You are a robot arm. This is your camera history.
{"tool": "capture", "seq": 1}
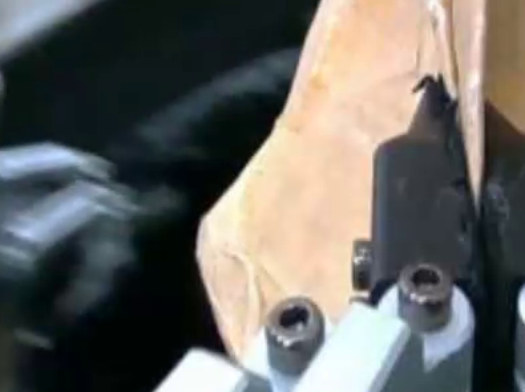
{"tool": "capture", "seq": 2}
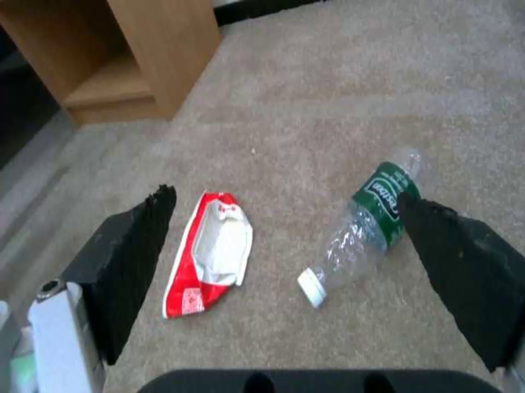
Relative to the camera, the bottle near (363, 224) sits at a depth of 286mm.
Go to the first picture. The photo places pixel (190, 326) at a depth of 370mm.
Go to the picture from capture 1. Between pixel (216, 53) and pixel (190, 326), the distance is 496mm.
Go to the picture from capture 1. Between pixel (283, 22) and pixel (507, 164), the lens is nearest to pixel (507, 164).
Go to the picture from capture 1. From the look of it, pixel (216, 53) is 829mm from the camera.
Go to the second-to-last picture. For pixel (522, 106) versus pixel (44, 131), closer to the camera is pixel (522, 106).
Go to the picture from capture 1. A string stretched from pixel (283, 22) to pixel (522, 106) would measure 746mm.
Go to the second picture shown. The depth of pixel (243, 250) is 365mm.
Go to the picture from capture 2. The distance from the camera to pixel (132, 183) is 558mm.
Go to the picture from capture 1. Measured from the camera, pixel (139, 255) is 350mm away.
